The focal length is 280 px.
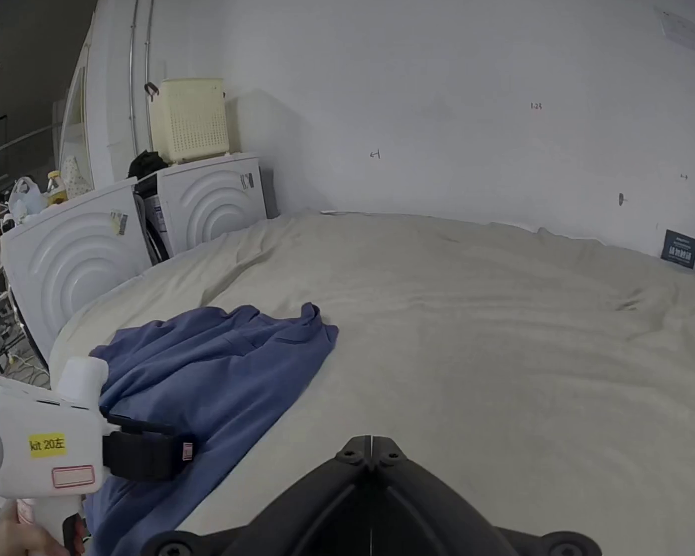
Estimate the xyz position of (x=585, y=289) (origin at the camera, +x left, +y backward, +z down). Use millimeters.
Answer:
(-430, -395, 7)

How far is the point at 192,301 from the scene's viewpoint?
53.9cm

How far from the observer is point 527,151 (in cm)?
80.8

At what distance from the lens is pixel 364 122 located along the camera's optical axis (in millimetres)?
1117

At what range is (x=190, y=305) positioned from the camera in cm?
51.5

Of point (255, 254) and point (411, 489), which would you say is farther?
point (255, 254)

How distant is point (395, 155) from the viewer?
3.606 feet

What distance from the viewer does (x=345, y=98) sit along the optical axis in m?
1.115

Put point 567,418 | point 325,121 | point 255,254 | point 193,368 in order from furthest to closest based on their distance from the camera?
1. point 325,121
2. point 255,254
3. point 193,368
4. point 567,418

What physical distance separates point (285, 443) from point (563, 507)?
0.250 m

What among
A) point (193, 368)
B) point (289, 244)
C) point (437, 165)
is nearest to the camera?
point (193, 368)

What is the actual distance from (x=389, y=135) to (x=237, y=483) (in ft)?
3.941

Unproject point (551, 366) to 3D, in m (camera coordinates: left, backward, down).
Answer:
(-0.238, -0.262, 0.098)

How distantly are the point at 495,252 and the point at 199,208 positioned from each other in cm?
112.4

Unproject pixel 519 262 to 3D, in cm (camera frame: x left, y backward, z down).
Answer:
(-35.6, -52.0, -4.1)

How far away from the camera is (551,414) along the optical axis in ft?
0.682

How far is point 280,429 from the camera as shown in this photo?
241 mm

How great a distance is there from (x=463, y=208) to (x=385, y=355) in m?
0.881

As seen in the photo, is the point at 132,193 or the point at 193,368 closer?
the point at 193,368

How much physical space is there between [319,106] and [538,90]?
93.0cm

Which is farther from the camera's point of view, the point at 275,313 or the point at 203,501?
the point at 275,313

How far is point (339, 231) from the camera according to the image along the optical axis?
887 millimetres

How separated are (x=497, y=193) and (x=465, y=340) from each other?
816mm
